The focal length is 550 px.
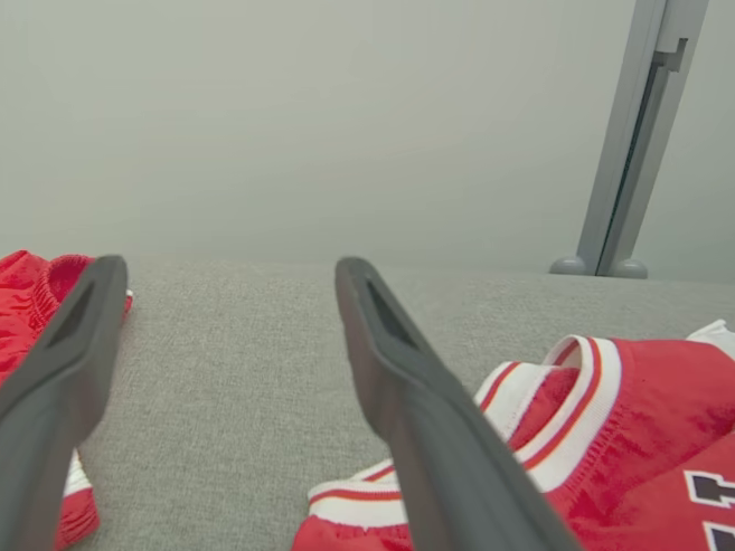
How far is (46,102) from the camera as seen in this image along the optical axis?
2.126 ft

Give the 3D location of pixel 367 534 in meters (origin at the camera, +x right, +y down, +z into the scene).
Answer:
(-0.001, 0.095, 0.209)

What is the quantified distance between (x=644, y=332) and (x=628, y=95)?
1.259 feet

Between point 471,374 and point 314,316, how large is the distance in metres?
0.106

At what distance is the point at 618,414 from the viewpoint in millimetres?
259

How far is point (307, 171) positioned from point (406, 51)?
0.185 meters

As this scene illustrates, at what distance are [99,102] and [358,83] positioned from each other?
335 mm

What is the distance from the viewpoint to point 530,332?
371 millimetres

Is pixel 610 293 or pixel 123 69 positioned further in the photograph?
pixel 123 69

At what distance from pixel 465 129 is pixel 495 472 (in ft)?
2.101

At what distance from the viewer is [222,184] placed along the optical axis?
27.89 inches

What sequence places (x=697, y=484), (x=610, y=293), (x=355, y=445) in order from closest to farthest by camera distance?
(x=697, y=484) < (x=355, y=445) < (x=610, y=293)

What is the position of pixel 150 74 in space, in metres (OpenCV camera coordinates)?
(-0.266, -0.251, 0.633)

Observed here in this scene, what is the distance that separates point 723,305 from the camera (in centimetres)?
42.8

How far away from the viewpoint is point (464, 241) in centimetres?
74.7

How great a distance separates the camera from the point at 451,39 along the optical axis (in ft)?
2.045

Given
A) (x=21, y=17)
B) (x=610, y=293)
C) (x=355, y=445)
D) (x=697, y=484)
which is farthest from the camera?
(x=21, y=17)

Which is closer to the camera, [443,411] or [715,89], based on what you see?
[443,411]

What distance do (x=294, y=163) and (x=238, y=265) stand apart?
0.281 m

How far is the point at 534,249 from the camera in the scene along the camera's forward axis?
2.469 feet

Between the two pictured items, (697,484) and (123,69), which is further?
(123,69)

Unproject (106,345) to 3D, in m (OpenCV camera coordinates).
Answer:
(-0.041, 0.012, 0.082)

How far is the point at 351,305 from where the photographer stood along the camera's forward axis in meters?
0.096
